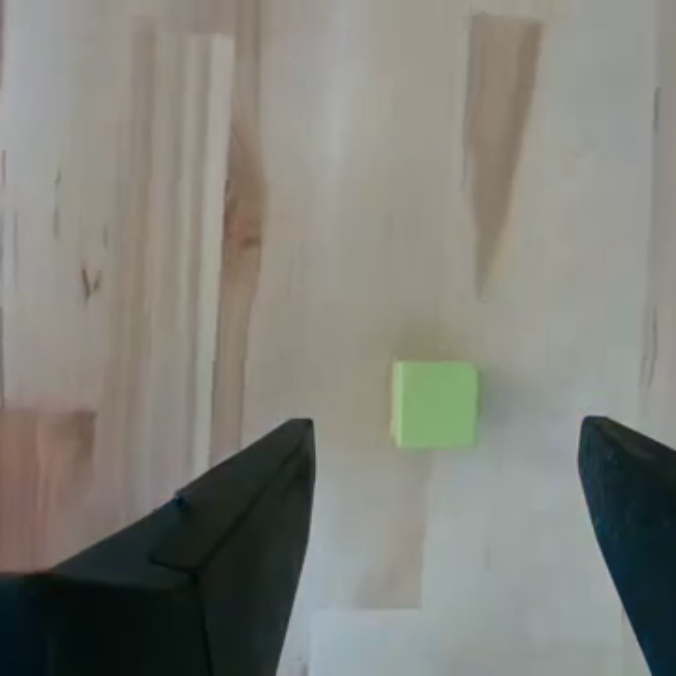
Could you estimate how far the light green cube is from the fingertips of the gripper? Straight-line range from the fingertips to the light green cube: 14.0 centimeters.
